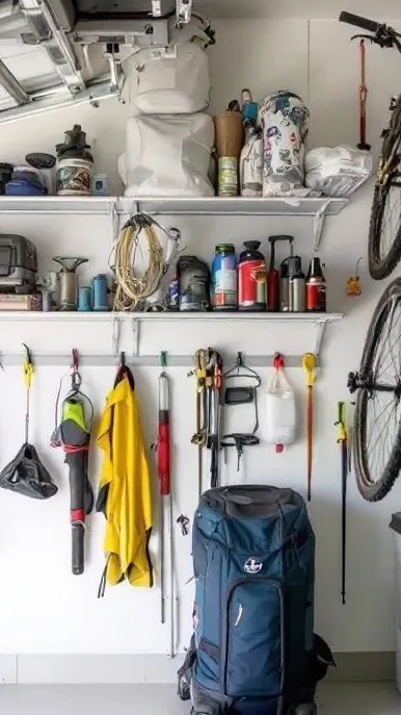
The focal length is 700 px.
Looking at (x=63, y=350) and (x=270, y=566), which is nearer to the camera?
(x=270, y=566)

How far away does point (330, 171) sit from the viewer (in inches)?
111

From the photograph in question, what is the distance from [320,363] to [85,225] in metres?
1.25

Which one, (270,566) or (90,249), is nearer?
(270,566)

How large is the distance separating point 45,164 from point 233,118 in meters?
0.84

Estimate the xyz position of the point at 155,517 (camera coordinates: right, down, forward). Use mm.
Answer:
(-208, 736, 3195)

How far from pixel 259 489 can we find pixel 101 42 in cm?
196

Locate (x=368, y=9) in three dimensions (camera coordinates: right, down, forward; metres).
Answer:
(0.76, -1.56, 3.26)

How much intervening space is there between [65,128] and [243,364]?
1.35m

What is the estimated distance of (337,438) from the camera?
3.22 m

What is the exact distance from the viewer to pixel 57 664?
3.14m

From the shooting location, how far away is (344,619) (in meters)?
3.19

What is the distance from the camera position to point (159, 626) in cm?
316

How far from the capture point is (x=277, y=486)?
3206 mm

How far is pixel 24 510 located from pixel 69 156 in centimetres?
158

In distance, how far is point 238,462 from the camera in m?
3.21

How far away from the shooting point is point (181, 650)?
124 inches

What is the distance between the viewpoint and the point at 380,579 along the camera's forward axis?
321 centimetres

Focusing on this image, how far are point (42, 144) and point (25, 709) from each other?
2.48 meters

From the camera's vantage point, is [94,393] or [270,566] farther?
[94,393]

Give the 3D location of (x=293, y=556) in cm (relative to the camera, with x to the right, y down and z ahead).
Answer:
(36, 77, 271)
